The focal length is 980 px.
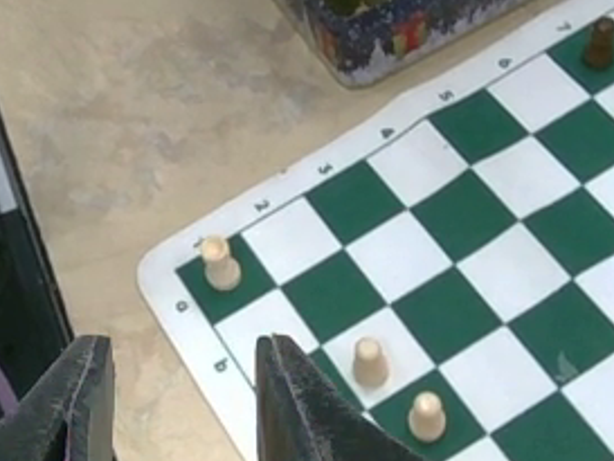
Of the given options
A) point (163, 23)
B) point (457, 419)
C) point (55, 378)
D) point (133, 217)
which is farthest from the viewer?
point (163, 23)

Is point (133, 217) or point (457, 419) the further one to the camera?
point (133, 217)

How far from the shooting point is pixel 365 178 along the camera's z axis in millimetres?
495

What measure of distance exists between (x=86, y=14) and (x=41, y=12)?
3.0cm

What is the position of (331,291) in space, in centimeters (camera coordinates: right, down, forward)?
(1.0, 2.9, 46.7)

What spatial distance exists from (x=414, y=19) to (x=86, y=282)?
210mm

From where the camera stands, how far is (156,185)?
1.665ft

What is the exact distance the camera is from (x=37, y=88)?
548 millimetres

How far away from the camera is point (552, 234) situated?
47.0 cm

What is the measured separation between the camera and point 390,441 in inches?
3.98

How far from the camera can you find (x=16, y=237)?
49.6cm

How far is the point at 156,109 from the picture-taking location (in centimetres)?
53.2

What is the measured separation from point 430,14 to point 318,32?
0.186ft

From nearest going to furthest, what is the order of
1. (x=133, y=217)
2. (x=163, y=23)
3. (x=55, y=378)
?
(x=55, y=378) → (x=133, y=217) → (x=163, y=23)

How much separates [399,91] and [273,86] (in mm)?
67

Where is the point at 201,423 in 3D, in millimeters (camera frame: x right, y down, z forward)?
(-49, 88, 442)

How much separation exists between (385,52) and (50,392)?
41.5 centimetres

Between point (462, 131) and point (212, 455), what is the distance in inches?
8.01

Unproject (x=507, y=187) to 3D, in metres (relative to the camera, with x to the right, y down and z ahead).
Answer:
(0.094, -0.020, 0.485)

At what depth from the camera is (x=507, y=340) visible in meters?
0.45

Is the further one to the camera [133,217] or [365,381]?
[133,217]

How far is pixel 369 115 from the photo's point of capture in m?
0.52

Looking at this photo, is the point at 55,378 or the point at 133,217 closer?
the point at 55,378
